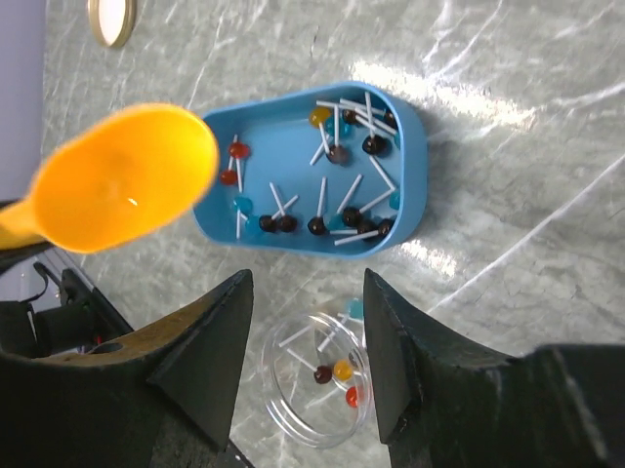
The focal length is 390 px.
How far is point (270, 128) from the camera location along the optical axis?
0.303 meters

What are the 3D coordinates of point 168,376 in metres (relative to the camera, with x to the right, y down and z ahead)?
(-0.028, 0.026, 0.070)

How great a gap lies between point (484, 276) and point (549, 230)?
43mm

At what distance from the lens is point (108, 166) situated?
202mm

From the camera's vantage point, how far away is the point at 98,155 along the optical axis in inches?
7.78

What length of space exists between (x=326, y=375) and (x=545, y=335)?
15.2 centimetres

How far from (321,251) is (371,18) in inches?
6.09

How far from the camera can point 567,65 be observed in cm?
18.8

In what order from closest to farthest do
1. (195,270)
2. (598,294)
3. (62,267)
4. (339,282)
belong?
(598,294)
(339,282)
(195,270)
(62,267)

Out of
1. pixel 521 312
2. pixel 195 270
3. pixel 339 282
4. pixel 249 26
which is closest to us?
pixel 521 312

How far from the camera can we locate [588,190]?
18.9cm

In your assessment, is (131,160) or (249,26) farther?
(249,26)

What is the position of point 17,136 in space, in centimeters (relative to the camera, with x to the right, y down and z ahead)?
(-50.1, -15.8, 63.0)

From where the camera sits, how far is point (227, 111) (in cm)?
27.8

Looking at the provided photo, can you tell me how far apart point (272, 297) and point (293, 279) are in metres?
0.031

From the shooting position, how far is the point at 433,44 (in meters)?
0.226

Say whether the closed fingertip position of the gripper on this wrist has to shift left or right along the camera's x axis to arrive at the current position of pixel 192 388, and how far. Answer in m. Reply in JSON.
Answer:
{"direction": "left", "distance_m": 0.022}

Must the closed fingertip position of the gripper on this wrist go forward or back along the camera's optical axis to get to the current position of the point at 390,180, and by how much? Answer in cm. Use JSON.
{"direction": "forward", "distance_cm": 9.4}

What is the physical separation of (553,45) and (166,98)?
344mm

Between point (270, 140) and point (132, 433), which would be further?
point (270, 140)

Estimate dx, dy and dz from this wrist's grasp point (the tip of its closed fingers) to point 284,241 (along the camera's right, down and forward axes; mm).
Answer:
(-21, -11, 138)

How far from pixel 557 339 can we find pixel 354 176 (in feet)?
0.502

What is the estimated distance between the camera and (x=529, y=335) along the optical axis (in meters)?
0.212

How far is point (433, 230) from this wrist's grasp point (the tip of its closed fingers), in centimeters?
11.9

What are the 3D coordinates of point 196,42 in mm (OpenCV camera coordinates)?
(-114, -176, 354)

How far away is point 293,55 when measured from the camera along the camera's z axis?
289 millimetres
